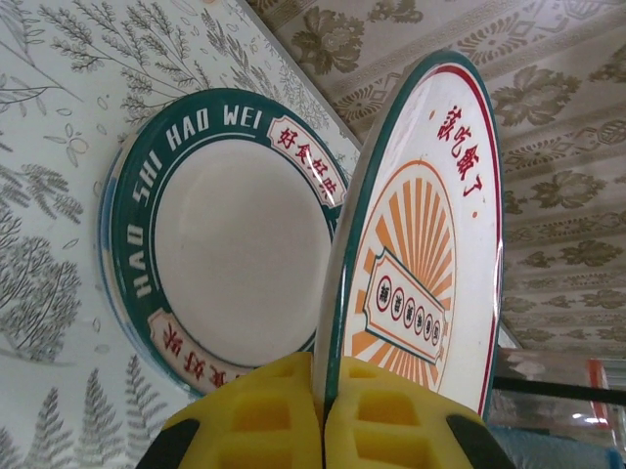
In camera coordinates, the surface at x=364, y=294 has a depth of 12.0 centimetres.
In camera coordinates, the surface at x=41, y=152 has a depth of 18.2 centimetres.
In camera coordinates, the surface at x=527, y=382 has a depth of 34.0 centimetres.
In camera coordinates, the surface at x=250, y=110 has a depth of 25.1 centimetres.
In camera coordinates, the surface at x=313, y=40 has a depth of 35.8 centimetres.
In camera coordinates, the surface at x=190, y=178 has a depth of 21.9 centimetres.
